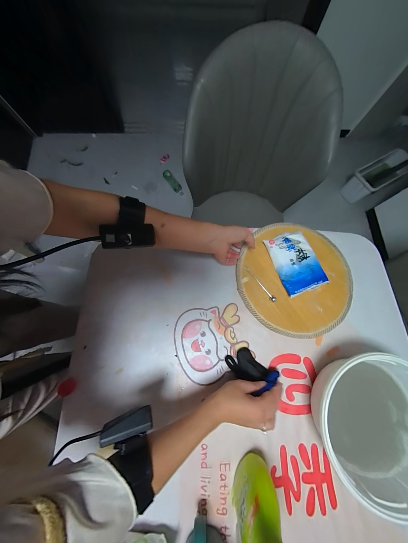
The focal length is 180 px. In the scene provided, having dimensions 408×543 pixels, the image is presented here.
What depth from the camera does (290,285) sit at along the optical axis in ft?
1.377

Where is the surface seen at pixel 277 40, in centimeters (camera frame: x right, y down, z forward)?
(17.9, -56.1, 43.4)

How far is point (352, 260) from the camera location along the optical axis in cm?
49.8

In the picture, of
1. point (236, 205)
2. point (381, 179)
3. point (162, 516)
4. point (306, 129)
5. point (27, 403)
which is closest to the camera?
point (162, 516)

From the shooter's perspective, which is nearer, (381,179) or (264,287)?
(264,287)

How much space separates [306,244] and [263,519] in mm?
493

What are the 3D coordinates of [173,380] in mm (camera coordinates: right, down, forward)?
(-66, 238, 390)

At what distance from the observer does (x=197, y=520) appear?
0.316 metres

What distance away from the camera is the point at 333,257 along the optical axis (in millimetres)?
460

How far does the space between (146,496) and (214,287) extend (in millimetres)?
341

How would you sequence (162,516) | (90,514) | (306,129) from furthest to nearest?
(306,129)
(162,516)
(90,514)

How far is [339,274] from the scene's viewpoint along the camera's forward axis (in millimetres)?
452

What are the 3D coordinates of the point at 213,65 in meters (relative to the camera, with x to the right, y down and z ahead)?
(0.027, -0.563, 0.489)

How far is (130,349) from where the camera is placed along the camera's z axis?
0.406m

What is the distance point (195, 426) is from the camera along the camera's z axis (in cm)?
27.5

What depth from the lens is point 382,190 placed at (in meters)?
1.269

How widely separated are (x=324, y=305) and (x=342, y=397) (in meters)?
0.198

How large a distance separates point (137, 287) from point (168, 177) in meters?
1.090

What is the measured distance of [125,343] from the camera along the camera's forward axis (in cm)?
40.9

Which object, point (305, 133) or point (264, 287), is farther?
point (305, 133)

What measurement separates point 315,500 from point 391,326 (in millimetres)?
418

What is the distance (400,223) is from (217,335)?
1.687 meters

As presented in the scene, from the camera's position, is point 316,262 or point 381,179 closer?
point 316,262
